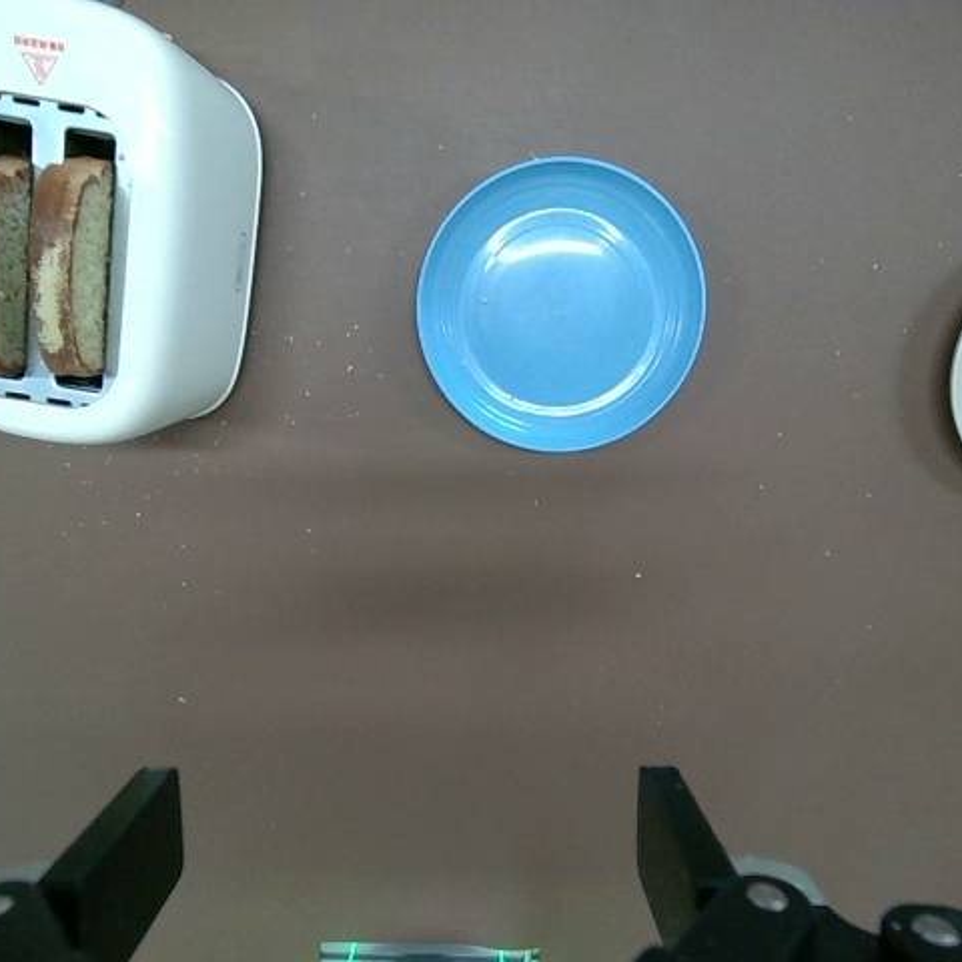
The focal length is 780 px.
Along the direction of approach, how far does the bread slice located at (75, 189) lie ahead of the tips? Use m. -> 0.205
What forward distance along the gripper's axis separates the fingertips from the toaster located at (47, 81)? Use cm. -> 23.0
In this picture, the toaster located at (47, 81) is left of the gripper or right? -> left
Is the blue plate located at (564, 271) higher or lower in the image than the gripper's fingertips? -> Higher.
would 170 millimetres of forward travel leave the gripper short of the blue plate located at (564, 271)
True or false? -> True.
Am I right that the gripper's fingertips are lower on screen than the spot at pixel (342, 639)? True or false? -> True.
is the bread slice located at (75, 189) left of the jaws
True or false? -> True.
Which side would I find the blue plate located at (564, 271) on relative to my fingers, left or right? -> right
